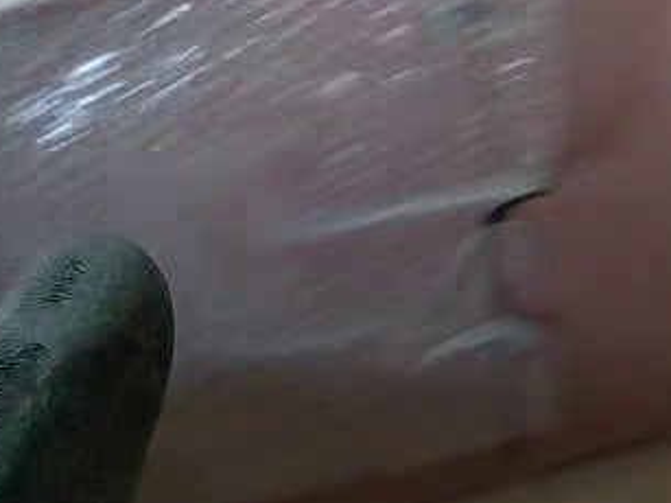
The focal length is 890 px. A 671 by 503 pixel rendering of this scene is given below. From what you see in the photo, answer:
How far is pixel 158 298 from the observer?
0.10m

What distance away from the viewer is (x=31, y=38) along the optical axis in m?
0.39

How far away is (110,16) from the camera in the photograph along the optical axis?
1.269 feet

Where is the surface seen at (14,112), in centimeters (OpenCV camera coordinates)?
(-14.7, -6.4, 41.1)

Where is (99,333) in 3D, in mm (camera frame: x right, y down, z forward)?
(-22, 8, 83)

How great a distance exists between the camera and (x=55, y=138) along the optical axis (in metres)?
0.42

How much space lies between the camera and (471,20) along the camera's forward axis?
44.6 cm

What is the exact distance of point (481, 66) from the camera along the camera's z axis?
0.47 m

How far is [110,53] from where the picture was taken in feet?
1.31

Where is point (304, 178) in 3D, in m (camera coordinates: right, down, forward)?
(-0.016, -0.040, 0.478)

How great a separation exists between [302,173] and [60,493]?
41.0 cm

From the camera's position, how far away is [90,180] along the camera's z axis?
449mm

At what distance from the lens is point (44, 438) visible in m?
0.07

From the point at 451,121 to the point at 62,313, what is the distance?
16.47 inches
